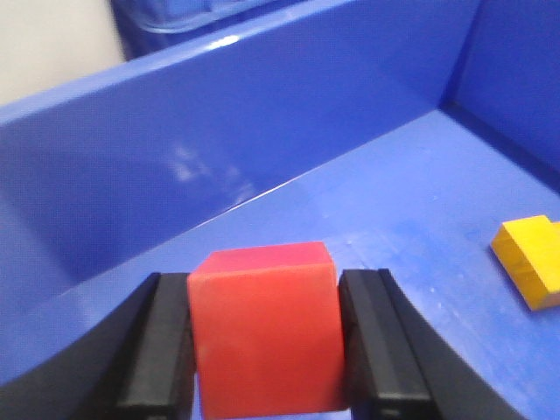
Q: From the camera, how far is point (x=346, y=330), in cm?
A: 9.9 cm
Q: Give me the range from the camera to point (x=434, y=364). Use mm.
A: 77 mm
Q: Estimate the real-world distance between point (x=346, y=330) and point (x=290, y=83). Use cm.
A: 28.4 cm
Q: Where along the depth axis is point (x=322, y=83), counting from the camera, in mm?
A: 374 mm
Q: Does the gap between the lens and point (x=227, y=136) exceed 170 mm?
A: yes
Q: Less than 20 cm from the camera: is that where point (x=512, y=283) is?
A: no
